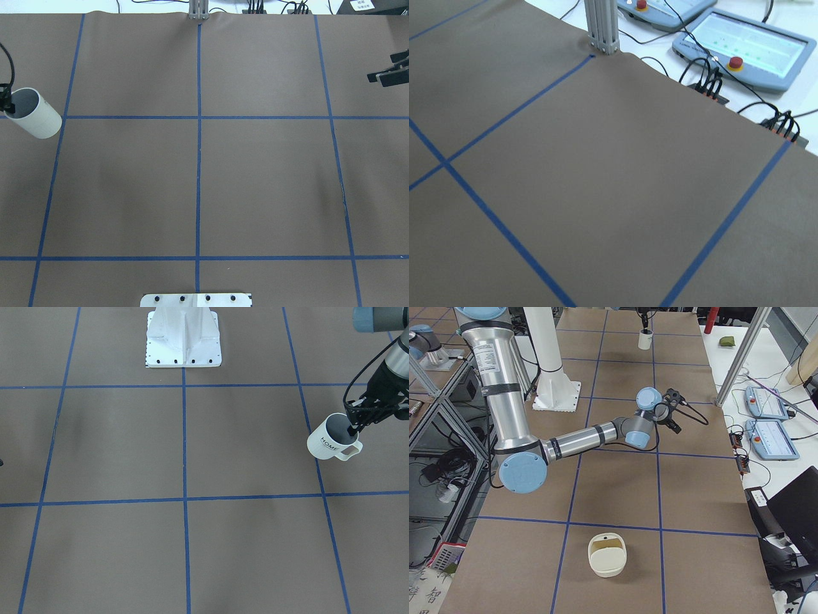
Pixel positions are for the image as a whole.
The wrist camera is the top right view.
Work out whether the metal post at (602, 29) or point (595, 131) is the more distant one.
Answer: The metal post at (602, 29).
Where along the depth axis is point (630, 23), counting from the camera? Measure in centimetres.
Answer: 87 cm.
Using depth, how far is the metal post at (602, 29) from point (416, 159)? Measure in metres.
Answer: 0.41 m.
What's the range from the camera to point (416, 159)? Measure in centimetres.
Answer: 50 cm.
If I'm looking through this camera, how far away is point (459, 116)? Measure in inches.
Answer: 22 in.
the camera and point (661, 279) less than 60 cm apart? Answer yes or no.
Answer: Yes.
